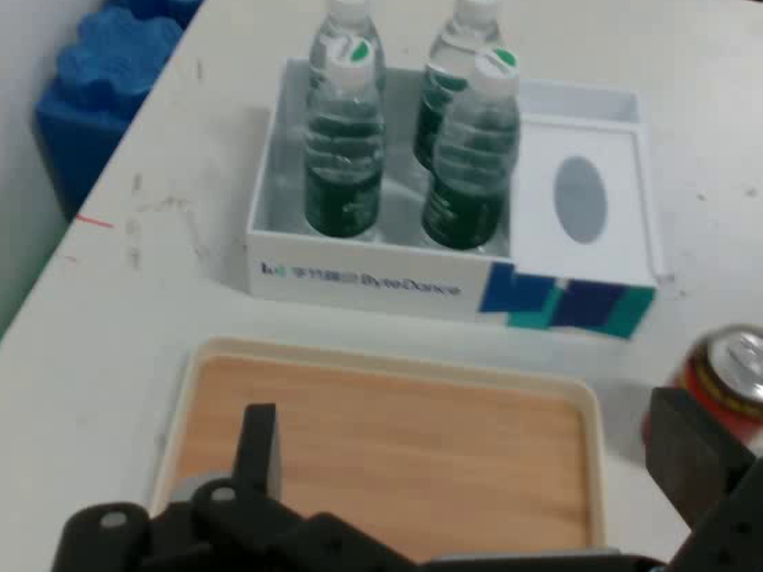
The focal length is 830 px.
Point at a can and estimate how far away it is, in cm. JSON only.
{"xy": [731, 381], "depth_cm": 50.6}
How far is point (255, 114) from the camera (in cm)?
78.6
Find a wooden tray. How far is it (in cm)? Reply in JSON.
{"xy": [389, 446], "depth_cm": 59.4}
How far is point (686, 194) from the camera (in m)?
0.741
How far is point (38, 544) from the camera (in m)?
0.548
